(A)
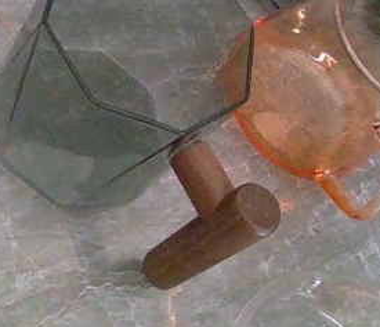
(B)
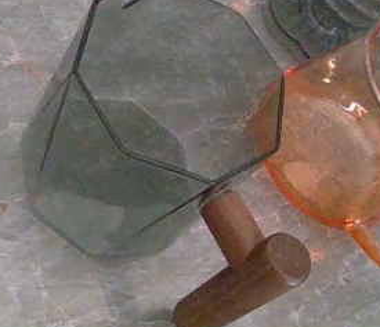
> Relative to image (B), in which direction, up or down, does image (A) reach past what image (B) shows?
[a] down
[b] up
a
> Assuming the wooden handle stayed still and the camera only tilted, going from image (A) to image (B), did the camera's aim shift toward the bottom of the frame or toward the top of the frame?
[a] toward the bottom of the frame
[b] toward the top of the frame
b
